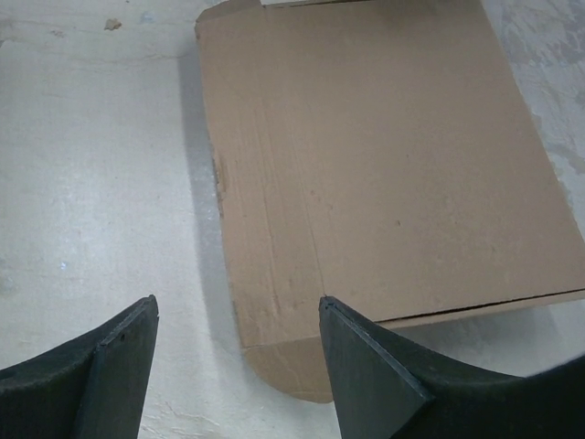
[request] L/R offset to the cardboard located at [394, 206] from the tips?
A: right 103 millimetres
B: left 103 millimetres
[reply] A: right 103 millimetres
[request] Forward gap along the gripper's pointing direction between gripper tips and the cardboard?
A: 39 millimetres
B: 65 millimetres
C: 179 millimetres
D: 108 millimetres
[reply] D: 108 millimetres
